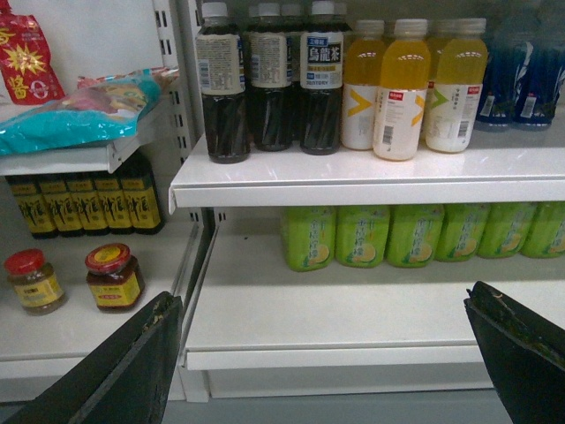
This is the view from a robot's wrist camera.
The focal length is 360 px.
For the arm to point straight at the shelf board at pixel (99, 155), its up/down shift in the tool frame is 85 millimetres down.
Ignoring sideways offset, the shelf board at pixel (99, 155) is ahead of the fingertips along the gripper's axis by 344 millimetres.
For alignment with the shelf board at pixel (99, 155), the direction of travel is left.
